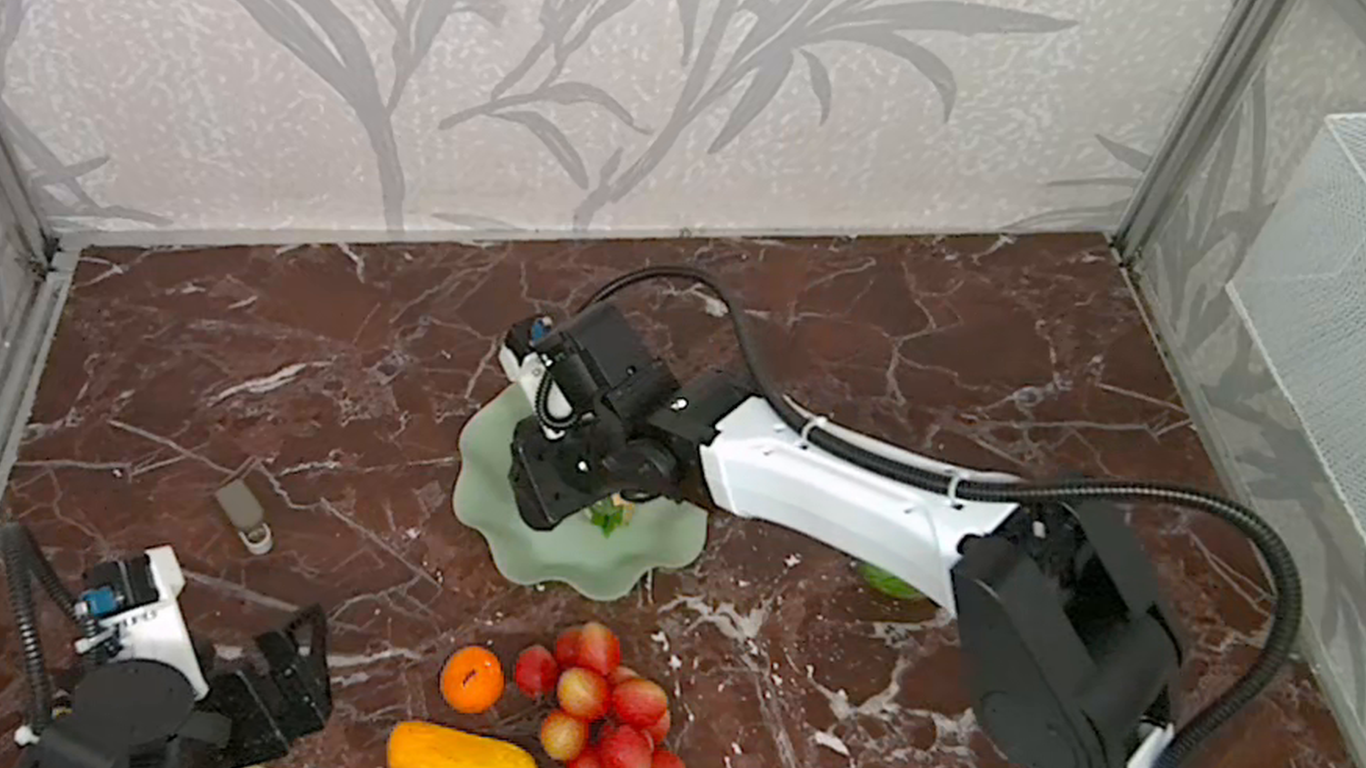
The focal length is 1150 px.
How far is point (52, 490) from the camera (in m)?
1.042
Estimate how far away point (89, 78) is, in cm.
111.9
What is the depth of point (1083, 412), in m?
1.099
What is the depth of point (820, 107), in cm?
116.1
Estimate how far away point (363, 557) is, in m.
1.000
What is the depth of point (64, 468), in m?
1.055
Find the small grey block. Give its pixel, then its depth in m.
(244, 512), 0.986 m
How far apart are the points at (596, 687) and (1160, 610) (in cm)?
39.6
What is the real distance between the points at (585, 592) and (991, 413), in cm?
45.7
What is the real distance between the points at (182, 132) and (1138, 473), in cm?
98.0
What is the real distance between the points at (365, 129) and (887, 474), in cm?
73.6
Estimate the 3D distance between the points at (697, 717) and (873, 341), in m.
0.441
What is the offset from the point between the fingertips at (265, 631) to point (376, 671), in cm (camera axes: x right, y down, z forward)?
5.1, 7.5, 16.8
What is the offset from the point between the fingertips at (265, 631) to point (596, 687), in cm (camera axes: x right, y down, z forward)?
22.4, 5.7, 6.4
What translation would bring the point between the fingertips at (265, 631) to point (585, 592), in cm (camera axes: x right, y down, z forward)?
22.0, 0.5, 14.2
